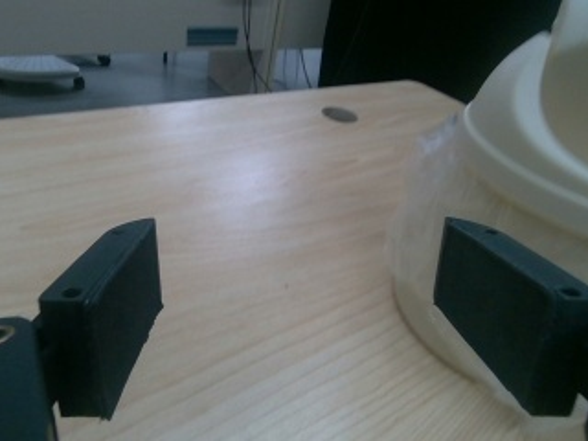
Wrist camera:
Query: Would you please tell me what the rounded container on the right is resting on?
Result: The light wooden tabletop.
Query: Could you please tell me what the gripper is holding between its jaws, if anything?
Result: Nothing; the jaws are open.
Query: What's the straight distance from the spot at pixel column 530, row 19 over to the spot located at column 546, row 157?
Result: around 52.8 inches
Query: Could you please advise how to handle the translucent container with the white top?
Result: Grip it gently and keep it upright, as its thin-looking sides may flex and it may have contents.
